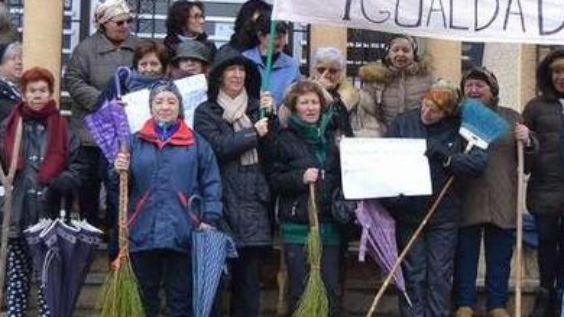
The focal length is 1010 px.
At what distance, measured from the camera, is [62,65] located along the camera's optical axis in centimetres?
889

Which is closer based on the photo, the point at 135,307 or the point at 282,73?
the point at 135,307

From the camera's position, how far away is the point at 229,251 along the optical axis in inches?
230

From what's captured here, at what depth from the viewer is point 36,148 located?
6.07 metres

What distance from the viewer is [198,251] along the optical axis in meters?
5.75

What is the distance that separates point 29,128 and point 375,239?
2.19 m

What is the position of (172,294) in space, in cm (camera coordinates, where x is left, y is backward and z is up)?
(62, -581, -78)

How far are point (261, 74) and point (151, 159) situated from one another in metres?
1.13

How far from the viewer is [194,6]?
22.8 feet

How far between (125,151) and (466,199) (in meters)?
2.15

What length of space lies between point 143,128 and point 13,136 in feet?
2.60

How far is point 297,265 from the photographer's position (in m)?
6.00

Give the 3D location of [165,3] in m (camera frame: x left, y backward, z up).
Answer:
(1.05, -9.22, 1.40)

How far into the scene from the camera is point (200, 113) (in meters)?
6.11

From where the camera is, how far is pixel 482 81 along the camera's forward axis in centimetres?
647

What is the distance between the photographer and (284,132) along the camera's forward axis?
6100 millimetres

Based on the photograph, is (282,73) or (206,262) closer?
(206,262)

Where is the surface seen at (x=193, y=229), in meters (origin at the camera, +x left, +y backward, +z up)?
(0.51, -5.80, -0.41)

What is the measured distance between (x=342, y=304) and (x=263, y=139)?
1315mm

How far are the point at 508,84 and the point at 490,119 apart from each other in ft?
9.70
